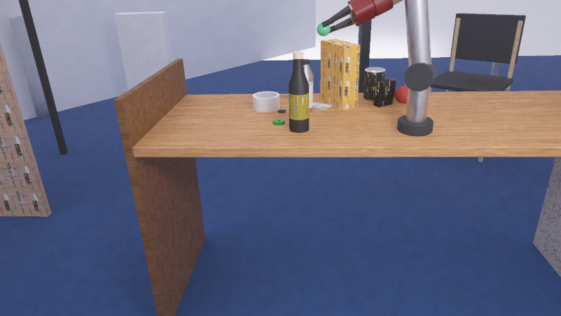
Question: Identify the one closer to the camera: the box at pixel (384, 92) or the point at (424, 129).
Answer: the point at (424, 129)

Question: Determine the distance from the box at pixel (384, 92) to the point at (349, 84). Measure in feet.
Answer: roughly 0.4 feet

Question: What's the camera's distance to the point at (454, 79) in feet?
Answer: roughly 8.9 feet

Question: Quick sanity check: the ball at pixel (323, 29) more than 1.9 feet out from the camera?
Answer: yes

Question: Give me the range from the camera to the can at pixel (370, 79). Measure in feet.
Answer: roughly 4.8 feet

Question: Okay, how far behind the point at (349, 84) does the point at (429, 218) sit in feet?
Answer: roughly 2.2 feet

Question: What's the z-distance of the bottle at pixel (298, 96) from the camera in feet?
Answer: roughly 3.9 feet

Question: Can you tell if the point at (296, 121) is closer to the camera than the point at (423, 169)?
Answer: yes

